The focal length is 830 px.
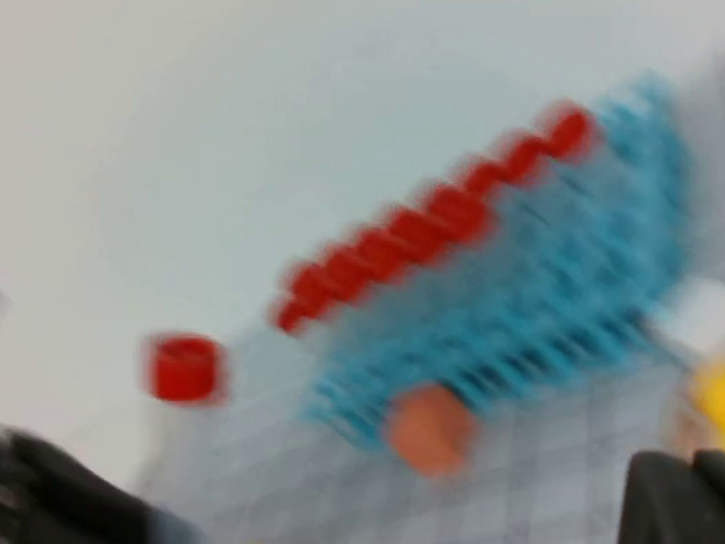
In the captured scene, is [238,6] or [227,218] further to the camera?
[227,218]

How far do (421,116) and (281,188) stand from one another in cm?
15.0

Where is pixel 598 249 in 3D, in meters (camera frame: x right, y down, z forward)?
(0.122, -0.011, 0.436)

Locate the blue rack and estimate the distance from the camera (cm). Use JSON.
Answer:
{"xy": [533, 298], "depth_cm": 44.9}

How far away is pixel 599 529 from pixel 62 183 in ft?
1.993

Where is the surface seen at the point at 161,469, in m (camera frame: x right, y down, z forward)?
(-0.183, 0.181, 0.756)

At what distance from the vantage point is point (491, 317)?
0.466 metres

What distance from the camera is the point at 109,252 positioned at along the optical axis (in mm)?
843

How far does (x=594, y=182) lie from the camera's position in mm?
453

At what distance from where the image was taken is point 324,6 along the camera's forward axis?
0.611 metres

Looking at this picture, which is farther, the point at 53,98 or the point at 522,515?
the point at 53,98

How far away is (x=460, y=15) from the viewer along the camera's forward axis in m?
0.593

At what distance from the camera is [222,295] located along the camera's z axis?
844mm

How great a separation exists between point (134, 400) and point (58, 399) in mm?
131

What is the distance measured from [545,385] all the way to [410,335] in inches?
3.42

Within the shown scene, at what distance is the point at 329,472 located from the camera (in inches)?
22.16

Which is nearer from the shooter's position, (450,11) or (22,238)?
(450,11)

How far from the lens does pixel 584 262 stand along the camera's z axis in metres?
0.437
